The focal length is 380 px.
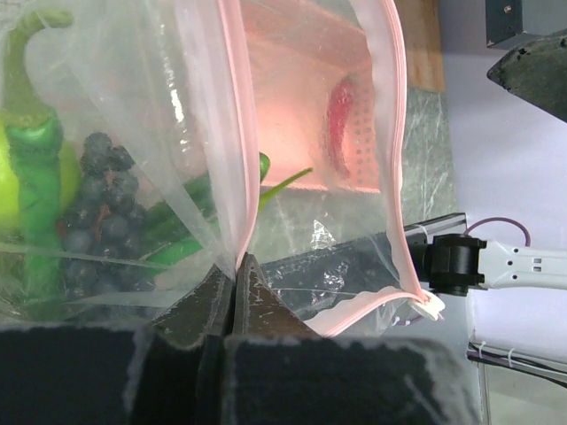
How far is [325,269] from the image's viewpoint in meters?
0.549

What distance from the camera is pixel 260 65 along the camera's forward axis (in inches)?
18.85

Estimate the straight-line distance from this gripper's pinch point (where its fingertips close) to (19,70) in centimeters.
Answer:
27.9

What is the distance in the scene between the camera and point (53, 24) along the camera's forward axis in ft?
0.993

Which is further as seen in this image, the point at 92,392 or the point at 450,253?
the point at 450,253

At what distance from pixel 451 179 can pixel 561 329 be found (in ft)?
1.146

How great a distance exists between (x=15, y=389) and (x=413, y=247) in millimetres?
633

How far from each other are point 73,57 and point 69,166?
0.286 ft

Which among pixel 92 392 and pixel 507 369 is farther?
pixel 507 369

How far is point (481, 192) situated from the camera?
0.829 metres

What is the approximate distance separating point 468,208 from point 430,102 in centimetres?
24.7

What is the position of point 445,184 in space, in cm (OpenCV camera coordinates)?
(33.3, -5.8, 81.5)

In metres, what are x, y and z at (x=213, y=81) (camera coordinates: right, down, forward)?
(-0.023, -0.043, 0.125)

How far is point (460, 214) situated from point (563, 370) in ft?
1.112

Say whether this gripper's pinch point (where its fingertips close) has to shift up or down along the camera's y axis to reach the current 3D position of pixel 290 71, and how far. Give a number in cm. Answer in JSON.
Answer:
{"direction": "up", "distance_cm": 20.8}

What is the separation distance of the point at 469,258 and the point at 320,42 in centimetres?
36.3

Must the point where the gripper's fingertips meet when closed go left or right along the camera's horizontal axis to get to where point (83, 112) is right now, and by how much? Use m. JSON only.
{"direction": "left", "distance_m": 0.140}

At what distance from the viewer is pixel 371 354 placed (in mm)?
33

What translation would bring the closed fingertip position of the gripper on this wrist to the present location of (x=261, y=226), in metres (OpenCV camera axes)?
(-0.011, -0.001, 0.328)

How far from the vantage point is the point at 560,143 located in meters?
0.716

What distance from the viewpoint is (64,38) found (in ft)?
0.977

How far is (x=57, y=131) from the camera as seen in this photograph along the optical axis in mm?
278

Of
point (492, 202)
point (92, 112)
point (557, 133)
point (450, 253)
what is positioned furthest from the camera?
point (492, 202)

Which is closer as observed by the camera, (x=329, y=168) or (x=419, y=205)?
(x=329, y=168)

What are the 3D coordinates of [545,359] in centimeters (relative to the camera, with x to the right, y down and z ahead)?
(50.1, 28.4, 76.2)

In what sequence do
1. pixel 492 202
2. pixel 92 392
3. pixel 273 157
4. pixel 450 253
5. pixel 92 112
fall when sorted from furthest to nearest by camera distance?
pixel 492 202
pixel 450 253
pixel 273 157
pixel 92 112
pixel 92 392

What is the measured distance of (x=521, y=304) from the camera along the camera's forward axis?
80.2cm
